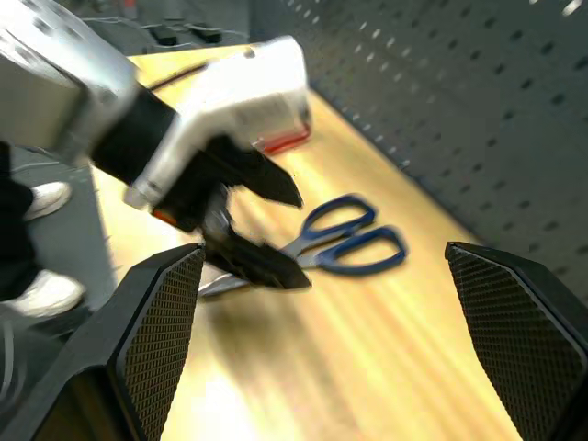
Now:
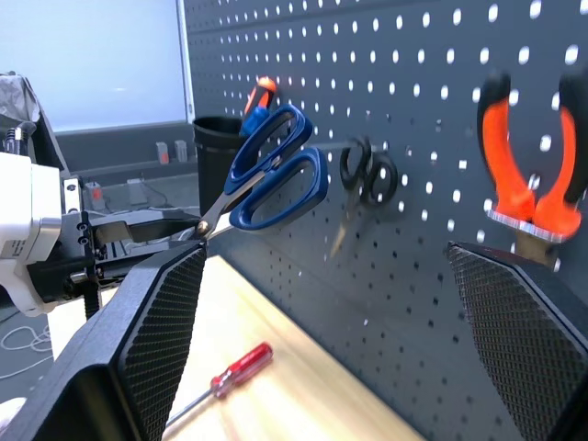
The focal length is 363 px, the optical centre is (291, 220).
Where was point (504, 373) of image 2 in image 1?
on the gripper
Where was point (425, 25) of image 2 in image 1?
out of view
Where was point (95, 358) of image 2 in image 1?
on the gripper
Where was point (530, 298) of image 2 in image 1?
on the gripper
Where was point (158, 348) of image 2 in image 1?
on the gripper
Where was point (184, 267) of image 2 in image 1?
on the gripper
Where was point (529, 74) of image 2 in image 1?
out of view
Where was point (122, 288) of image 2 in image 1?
on the gripper
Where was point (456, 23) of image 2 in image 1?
out of view
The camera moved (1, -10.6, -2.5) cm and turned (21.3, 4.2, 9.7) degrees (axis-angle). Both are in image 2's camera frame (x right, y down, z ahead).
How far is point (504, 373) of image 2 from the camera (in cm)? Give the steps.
Match in image 1: it moves with the camera, so can't triangulate
Estimated depth ≈ 8.0 cm
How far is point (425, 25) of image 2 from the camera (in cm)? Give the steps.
Match in image 1: out of view, so can't triangulate
Estimated depth ≈ 25.1 cm
